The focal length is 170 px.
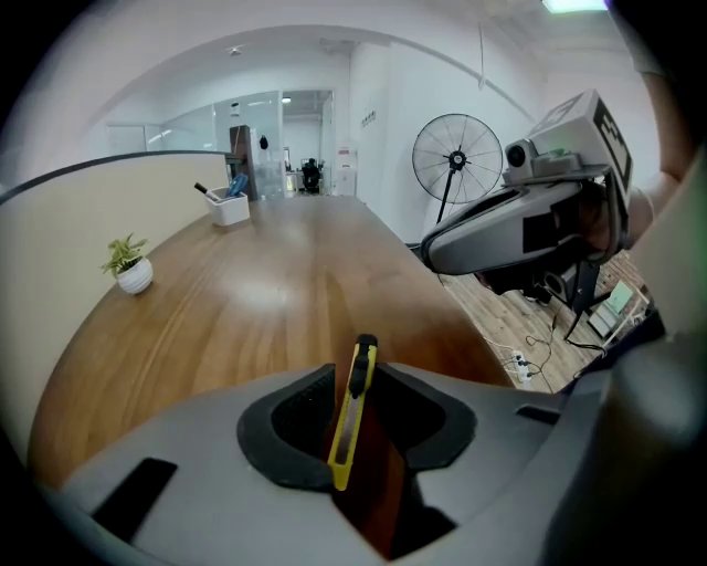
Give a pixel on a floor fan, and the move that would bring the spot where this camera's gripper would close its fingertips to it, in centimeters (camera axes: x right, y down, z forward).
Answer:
(455, 160), offset (84.9, -107.2, 98.0)

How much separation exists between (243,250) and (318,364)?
236 millimetres

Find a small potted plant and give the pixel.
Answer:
[134,266]

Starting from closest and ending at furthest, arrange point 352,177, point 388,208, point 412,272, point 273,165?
1. point 412,272
2. point 388,208
3. point 352,177
4. point 273,165

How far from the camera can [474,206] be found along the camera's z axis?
0.108 metres

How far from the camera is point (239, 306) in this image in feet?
0.488

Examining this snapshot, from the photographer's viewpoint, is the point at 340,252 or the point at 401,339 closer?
the point at 401,339

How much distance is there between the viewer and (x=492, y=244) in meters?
0.072

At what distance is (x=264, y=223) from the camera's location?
353 mm

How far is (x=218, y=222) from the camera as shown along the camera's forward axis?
35.5cm

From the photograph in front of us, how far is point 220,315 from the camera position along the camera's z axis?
5.42 inches

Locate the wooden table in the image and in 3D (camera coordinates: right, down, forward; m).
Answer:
(277, 286), at (-0.085, 0.006, 0.176)

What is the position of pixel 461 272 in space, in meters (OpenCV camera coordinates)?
(0.064, -0.005, 0.089)

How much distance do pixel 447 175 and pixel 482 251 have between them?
1.679m

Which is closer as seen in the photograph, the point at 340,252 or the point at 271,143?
the point at 340,252

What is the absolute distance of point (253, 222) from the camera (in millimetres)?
364

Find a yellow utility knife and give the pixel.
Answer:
(351,415)

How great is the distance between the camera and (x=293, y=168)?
4.107 meters

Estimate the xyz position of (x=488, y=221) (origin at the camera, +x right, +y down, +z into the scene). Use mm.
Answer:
(69, -31, 69)

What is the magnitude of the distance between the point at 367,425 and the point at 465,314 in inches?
5.40

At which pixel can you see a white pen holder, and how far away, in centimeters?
(230, 205), 33.7 centimeters

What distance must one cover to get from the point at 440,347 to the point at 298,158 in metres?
5.436
